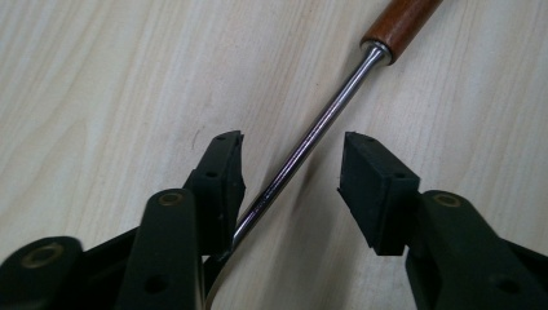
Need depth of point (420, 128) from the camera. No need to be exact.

about 12cm

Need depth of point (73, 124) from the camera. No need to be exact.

about 14cm

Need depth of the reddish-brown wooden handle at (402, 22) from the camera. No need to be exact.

about 12cm

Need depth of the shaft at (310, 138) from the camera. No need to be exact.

about 12cm

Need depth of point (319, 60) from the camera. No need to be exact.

about 13cm

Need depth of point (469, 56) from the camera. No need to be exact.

about 13cm

